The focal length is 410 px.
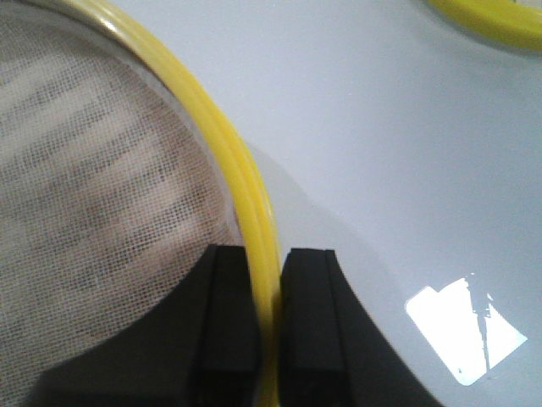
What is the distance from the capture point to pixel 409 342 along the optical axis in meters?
0.227

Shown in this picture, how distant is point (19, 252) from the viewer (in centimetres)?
16.5

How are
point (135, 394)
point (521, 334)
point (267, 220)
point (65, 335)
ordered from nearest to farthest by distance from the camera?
point (135, 394)
point (267, 220)
point (65, 335)
point (521, 334)

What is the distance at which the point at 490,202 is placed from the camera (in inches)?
9.51

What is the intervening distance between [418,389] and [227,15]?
25.0cm

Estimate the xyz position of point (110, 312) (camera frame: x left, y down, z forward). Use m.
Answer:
(0.059, 0.047, 0.153)

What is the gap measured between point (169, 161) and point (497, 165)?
0.192 m

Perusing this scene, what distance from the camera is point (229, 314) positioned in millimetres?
88

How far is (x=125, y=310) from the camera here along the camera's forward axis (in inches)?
5.99

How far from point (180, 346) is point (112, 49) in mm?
134

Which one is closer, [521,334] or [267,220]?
[267,220]

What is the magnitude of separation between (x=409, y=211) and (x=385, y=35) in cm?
11.2

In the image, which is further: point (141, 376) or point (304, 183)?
point (304, 183)

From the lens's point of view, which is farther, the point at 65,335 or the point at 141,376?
the point at 65,335

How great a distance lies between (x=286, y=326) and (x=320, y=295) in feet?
0.041

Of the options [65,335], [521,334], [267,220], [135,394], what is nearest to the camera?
[135,394]

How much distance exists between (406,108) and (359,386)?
212mm

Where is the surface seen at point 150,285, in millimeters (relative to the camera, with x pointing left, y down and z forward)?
(45, 37, 153)

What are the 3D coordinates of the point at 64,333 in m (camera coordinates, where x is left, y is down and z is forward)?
(0.076, 0.055, 0.154)

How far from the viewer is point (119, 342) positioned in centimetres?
7.2

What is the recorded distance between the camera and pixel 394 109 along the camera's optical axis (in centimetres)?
25.4

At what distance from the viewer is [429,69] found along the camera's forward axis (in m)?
0.259

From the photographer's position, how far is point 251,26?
26.6 cm
